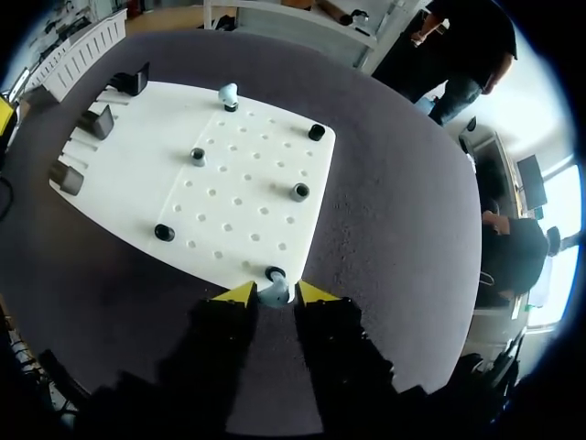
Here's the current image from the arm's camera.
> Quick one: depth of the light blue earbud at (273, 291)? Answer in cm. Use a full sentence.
In camera coordinates, the light blue earbud at (273, 291) has a depth of 10 cm.
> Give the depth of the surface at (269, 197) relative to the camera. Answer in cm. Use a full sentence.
Looking through the camera, the surface at (269, 197) is about 14 cm away.
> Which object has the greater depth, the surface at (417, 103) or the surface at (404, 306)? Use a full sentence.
Of the two, the surface at (417, 103) and the surface at (404, 306), the farther is the surface at (417, 103).
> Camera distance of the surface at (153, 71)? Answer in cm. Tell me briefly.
The surface at (153, 71) is at a depth of 16 cm.
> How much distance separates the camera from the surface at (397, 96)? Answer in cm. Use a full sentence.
Seen from the camera, the surface at (397, 96) lies at a depth of 24 cm.
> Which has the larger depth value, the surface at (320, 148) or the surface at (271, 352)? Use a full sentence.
As for the surface at (320, 148) and the surface at (271, 352), the farther away is the surface at (320, 148).
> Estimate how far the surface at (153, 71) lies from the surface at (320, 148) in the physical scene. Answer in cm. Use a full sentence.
The straight-line distance between the surface at (320, 148) and the surface at (153, 71) is 24 cm.
